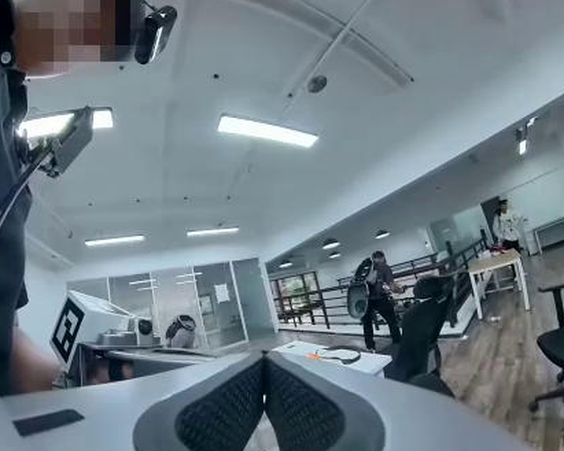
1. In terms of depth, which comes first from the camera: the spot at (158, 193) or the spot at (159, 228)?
spot at (158, 193)
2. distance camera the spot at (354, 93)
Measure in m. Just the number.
2.70
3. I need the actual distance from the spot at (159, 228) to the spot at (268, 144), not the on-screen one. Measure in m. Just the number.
3.38
